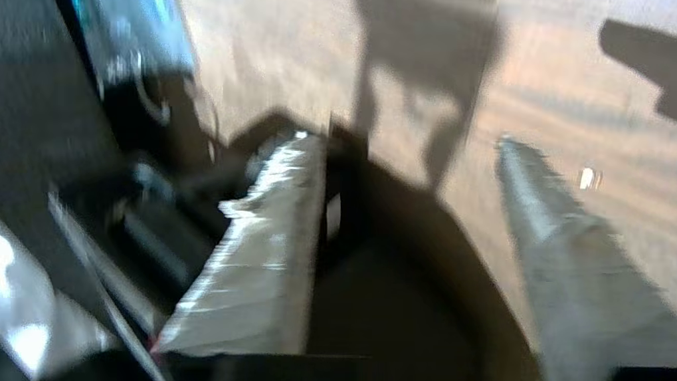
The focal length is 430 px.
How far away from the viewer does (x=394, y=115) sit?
0.408 m

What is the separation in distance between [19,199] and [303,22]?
52.5 cm

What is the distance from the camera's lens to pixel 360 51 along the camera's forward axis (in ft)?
1.299

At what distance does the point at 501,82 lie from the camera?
31.0 centimetres

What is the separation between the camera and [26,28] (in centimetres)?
57.2

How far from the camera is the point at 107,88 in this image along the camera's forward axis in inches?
26.96

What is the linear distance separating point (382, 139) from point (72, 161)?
1.730ft

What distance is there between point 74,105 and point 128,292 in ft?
1.533

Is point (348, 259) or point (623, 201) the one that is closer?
point (623, 201)

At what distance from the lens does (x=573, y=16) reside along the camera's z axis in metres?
0.253

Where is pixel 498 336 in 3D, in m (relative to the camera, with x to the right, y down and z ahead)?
(0.181, 0.166, 0.474)

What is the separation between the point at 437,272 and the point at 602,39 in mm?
311

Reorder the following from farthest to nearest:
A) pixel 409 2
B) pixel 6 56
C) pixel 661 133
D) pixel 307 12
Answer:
pixel 6 56 > pixel 307 12 > pixel 409 2 > pixel 661 133

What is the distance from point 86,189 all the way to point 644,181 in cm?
43.3

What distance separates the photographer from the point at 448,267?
0.472m

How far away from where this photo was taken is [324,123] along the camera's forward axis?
1.615 feet

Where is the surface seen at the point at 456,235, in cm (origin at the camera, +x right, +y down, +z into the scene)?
(12.2, 4.6, 43.7)

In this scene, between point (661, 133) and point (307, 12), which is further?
point (307, 12)

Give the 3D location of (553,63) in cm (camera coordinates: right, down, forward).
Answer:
(14.5, -8.6, 27.6)

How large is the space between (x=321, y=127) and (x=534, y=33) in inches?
10.80

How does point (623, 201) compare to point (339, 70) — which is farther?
point (339, 70)

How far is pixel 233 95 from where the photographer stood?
60.5cm

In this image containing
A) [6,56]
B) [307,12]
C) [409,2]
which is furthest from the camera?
[6,56]
